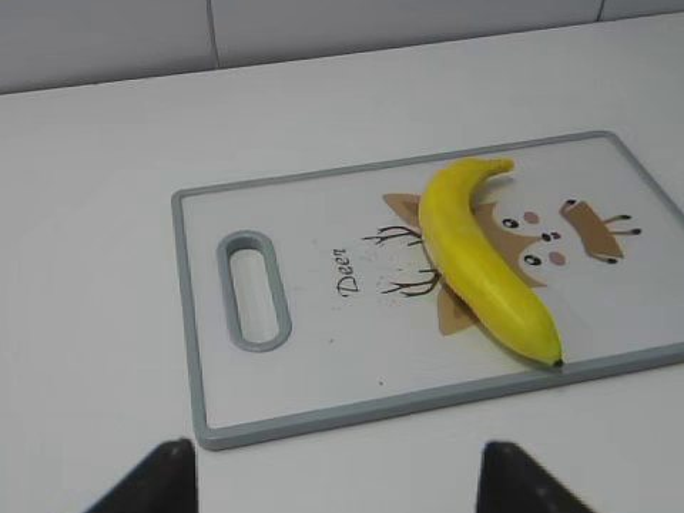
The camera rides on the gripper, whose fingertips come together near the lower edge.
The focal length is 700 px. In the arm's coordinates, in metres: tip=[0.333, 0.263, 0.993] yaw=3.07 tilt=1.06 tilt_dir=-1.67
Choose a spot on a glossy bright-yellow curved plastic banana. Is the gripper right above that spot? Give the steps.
Glossy bright-yellow curved plastic banana: pixel (482, 255)
Spot straight below the gripper: below the image
Offset right in the image ≈ 0.104 m
Offset up in the image ≈ 0.258 m
Image right, in the arm's axes = (cos(yaw), sin(yaw)) = (cos(3.07), sin(3.07)) = (-0.997, 0.072)
Image up, in the arm's axes = (-sin(yaw), cos(yaw)) = (-0.072, -0.997)
Move = offset right · image right + offset up · image up = 0.104 · (-0.997, 0.072) + 0.258 · (-0.072, -0.997) = (-0.122, -0.250) m
Target = tip + move = (0.333, 0.263) + (-0.122, -0.250) = (0.211, 0.013) m
Distance to move = √((-0.122)² + (-0.250)²) = 0.278 m
Lined up (within 0.02 m)? 0.278 ≥ 0.02, so no
